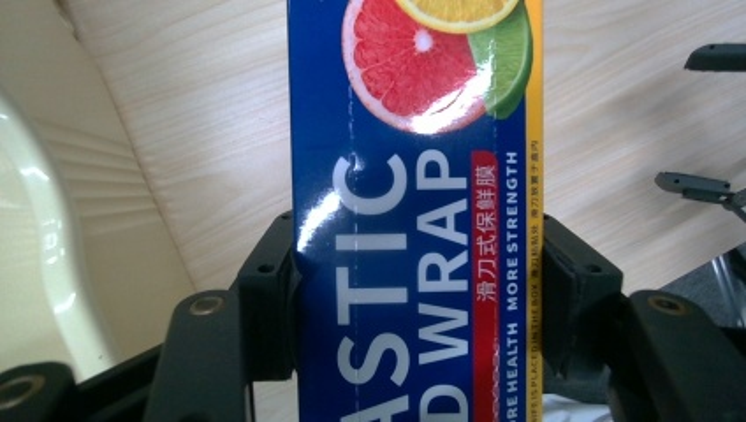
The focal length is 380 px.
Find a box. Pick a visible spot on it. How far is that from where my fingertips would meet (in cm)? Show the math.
Where the fingertips would meet: at (405, 236), depth: about 11.4 cm
Box: at (414, 218), depth: about 8.1 cm
Forward = object depth - fingertip depth = 8.1 - 11.4 = -3.3 cm
Right of the fingertips: about -0.1 cm
Down from the fingertips: about -0.6 cm
Total distance = sqrt(forward^2 + right^2 + down^2) = sqrt((-3.3)^2 + (-0.1)^2 + (-0.6)^2) = 3.4 cm
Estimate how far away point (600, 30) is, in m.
0.335
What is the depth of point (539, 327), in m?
0.083
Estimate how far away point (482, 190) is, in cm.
8.2
